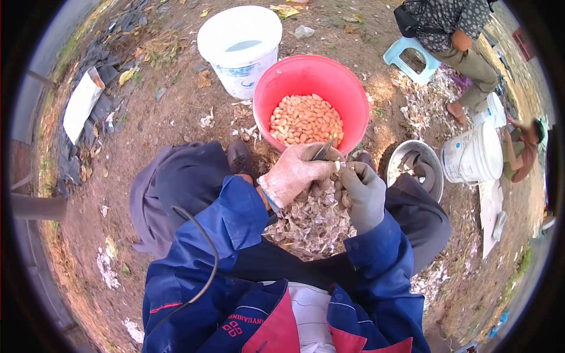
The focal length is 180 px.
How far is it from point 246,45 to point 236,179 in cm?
46.4

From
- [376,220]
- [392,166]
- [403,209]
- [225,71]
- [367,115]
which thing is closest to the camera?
[376,220]

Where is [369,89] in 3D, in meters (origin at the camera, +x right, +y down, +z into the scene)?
(0.434, -0.409, 0.787)

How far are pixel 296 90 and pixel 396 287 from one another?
66.9cm

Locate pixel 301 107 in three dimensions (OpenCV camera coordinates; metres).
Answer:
(0.060, -0.224, 0.633)

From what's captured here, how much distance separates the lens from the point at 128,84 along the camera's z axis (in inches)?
29.27

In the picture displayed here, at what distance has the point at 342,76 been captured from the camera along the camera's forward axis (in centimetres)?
45.5

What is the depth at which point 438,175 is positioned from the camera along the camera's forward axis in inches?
25.40

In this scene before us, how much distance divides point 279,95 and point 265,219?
0.469m

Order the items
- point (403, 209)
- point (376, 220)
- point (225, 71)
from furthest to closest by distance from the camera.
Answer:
point (225, 71)
point (403, 209)
point (376, 220)

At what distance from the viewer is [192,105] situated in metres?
0.790

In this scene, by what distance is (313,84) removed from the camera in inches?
23.22

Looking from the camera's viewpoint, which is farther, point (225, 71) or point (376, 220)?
point (225, 71)

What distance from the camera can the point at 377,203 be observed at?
10.83 inches

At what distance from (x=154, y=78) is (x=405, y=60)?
1.580 metres

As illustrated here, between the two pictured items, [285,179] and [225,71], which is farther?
[225,71]

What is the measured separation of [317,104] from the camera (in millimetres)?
632

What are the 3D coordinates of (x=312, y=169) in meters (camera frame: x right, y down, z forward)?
(0.044, 0.001, 0.286)

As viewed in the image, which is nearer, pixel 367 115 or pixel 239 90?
pixel 367 115

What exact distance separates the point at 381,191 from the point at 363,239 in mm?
93

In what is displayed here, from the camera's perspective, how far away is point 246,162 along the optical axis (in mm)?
708

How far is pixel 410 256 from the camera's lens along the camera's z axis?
27.7 centimetres

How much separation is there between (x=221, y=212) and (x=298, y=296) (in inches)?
8.34
